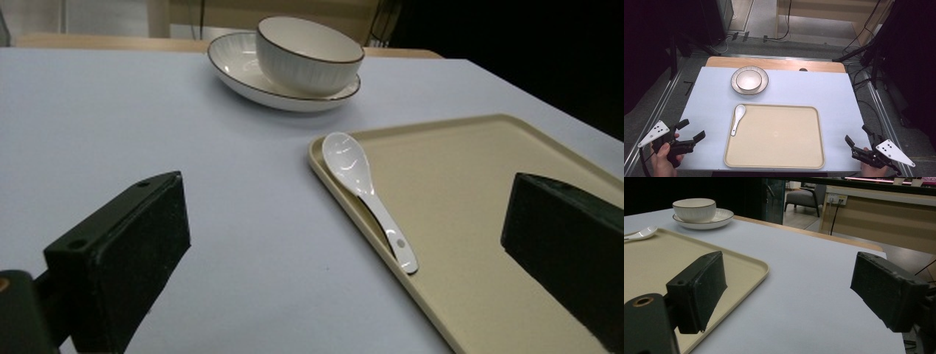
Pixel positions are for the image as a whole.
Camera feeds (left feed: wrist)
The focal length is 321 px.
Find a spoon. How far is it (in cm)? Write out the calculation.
Location: (364, 187)
Opposite edges: (330, 135), (416, 271)
Apparent size = sqrt((416 - 330)**2 + (271 - 135)**2) = 161 px
Physical size ~ 13.2 cm
Distance = focal length * physical size / apparent size = 321 * 13.2 / 161 = 26.3 cm
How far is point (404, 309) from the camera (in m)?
0.20
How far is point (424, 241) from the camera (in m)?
0.25
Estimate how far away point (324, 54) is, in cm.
37.5
